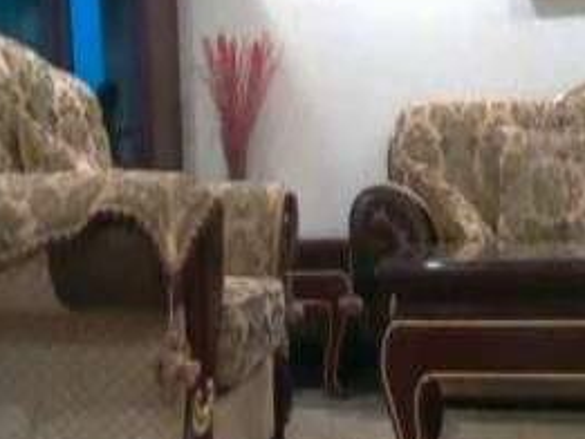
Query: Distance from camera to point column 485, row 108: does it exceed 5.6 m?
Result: no
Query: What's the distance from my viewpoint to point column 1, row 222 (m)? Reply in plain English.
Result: 1.50 m or so.
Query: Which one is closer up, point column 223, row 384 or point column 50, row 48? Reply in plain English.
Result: The nearer one is point column 223, row 384.
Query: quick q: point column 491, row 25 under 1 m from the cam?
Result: no
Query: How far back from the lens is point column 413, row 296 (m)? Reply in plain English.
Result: Close to 1.65 m.
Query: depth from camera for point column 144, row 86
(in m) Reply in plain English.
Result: Somewhere near 3.58 m.
